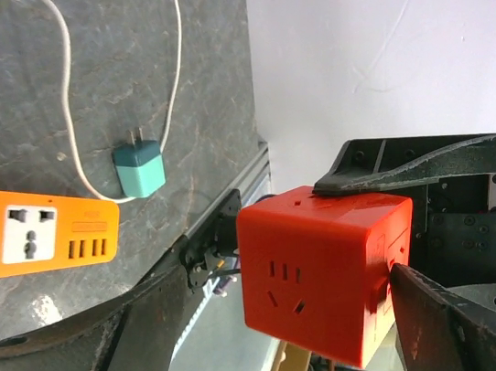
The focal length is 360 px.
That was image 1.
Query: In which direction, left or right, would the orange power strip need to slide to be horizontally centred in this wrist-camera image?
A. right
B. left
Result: A
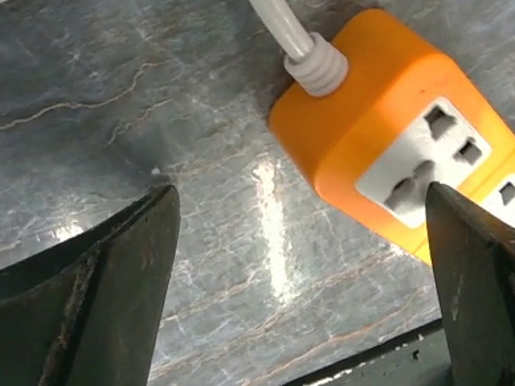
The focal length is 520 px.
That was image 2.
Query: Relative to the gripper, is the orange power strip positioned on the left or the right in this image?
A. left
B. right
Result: B
